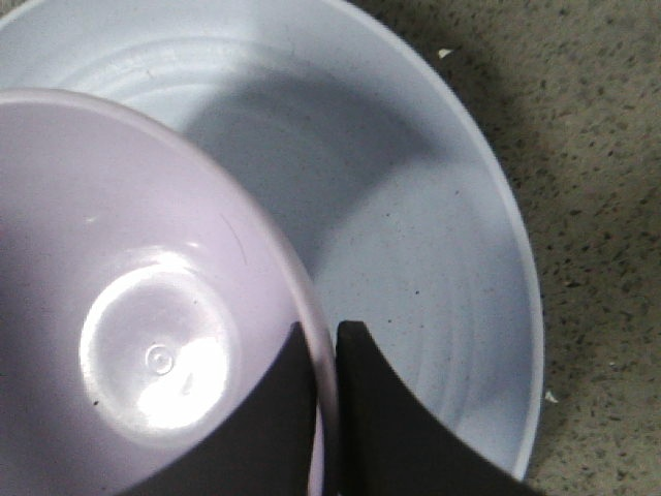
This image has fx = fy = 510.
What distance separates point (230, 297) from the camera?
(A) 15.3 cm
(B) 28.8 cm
A

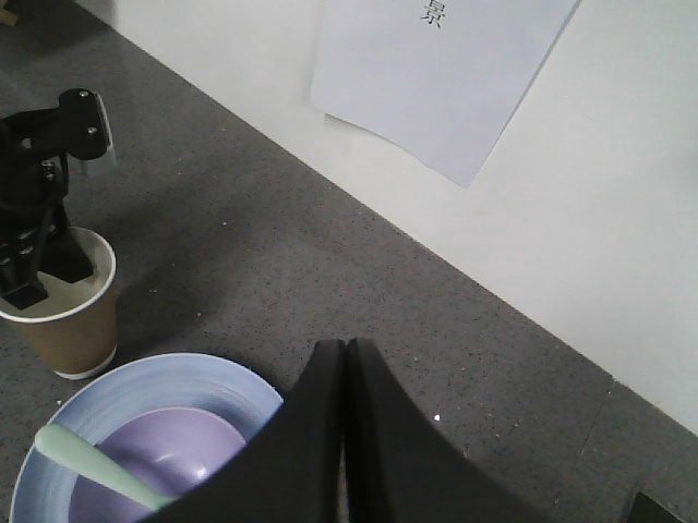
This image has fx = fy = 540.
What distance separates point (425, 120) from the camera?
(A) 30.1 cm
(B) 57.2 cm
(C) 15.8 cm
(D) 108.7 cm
B

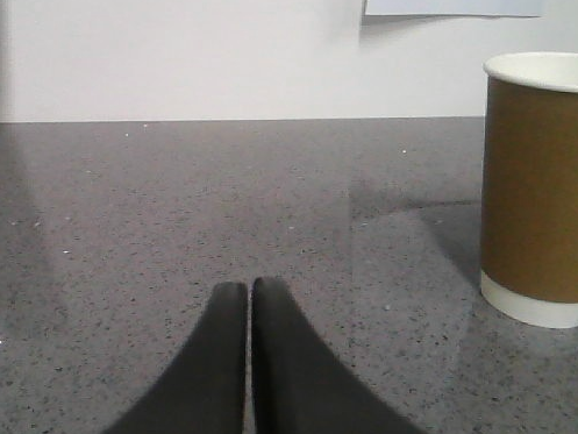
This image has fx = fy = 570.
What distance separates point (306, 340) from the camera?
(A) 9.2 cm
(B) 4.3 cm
A

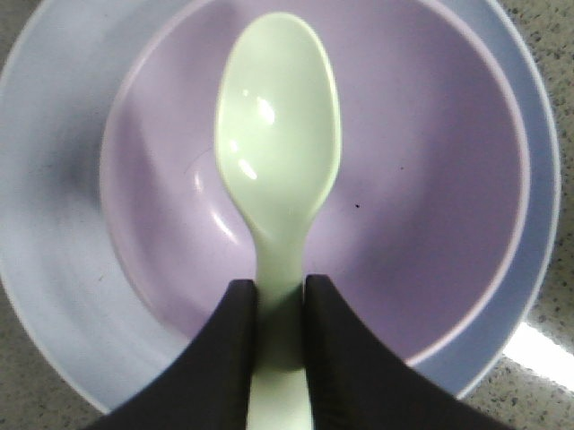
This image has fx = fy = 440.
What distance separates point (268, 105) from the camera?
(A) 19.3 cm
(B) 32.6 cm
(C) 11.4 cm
C

